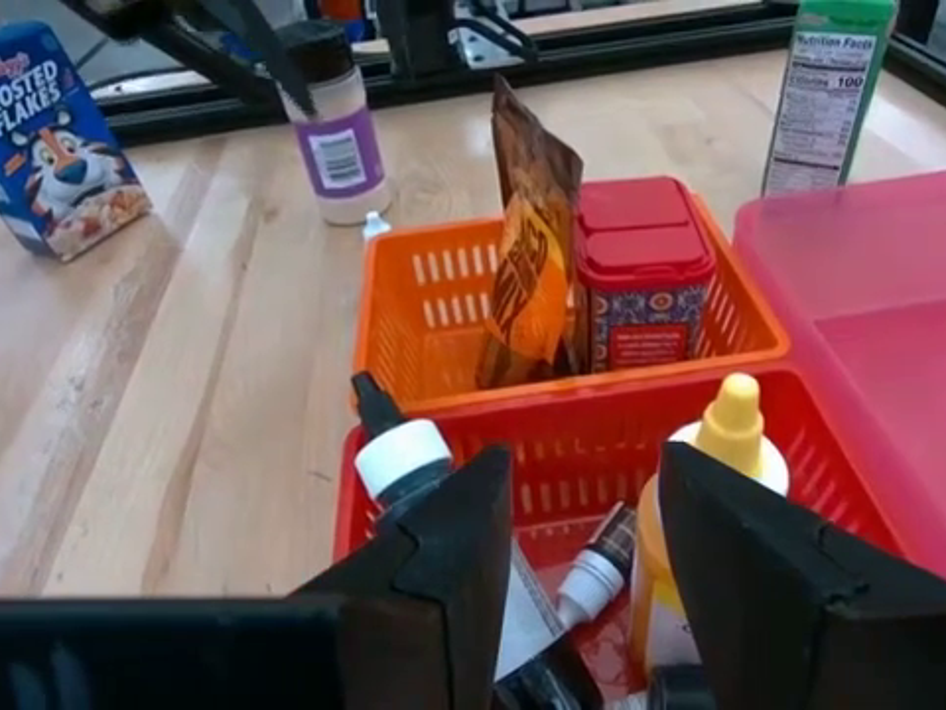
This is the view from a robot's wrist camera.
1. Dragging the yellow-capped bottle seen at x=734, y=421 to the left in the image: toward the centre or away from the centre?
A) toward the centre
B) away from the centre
A) toward the centre
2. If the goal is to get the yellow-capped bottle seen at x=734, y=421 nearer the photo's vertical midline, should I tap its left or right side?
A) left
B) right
B) right
